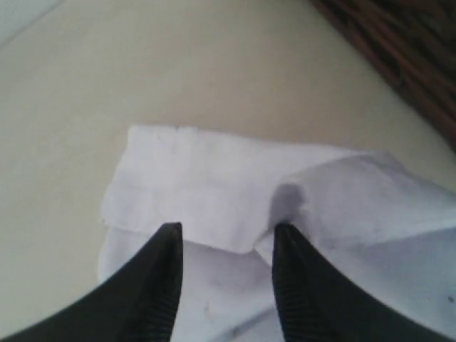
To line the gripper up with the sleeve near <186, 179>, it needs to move 2.3 centimeters to the left.
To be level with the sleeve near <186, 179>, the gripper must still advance 6.8 centimeters.
